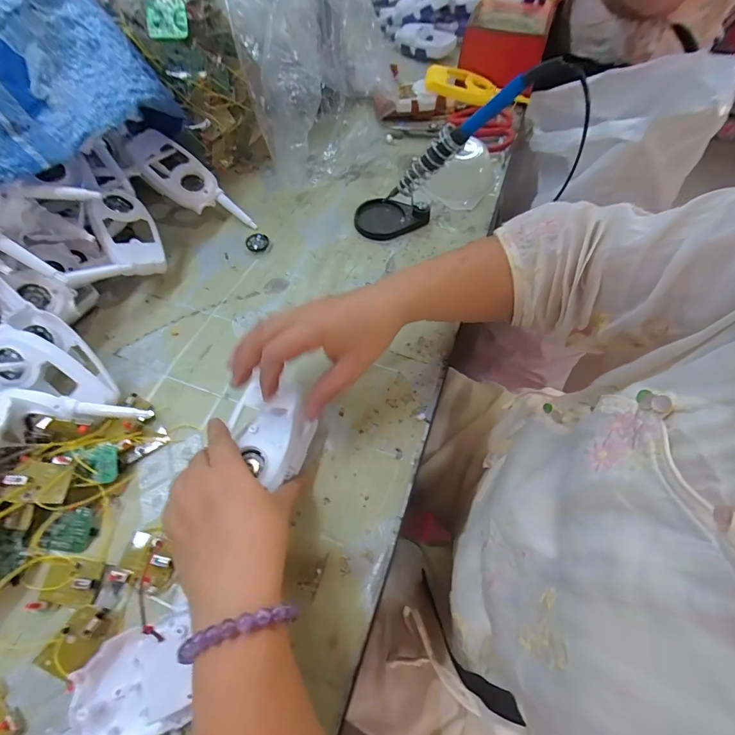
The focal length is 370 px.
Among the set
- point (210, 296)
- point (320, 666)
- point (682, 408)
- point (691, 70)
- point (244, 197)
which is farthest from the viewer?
point (691, 70)

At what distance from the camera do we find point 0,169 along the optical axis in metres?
0.31

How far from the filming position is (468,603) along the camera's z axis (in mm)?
336

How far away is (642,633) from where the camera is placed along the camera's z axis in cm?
18.0

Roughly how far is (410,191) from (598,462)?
0.35 meters

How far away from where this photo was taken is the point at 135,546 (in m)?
0.30

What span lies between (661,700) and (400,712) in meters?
0.28

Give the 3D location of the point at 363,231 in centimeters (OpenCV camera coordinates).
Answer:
(-0.4, -16.9, 46.1)

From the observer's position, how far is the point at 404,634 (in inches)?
14.53

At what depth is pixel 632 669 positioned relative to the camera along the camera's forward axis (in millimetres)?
177

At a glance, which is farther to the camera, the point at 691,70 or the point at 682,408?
the point at 691,70

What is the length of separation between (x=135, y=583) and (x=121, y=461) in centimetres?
10.0

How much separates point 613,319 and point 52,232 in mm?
542

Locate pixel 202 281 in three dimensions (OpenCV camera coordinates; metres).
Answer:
(-0.193, -0.101, 0.436)

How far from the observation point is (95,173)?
0.44 meters

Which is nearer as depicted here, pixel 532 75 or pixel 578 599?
pixel 578 599

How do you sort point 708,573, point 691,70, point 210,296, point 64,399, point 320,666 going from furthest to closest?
point 691,70
point 210,296
point 64,399
point 320,666
point 708,573

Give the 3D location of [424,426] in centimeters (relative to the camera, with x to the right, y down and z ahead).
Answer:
(5.3, 5.5, 34.3)

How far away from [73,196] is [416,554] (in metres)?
0.52

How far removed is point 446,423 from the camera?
48.3cm

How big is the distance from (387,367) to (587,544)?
21.7 cm

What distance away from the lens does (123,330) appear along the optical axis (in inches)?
15.80

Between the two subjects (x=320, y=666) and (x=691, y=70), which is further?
(x=691, y=70)
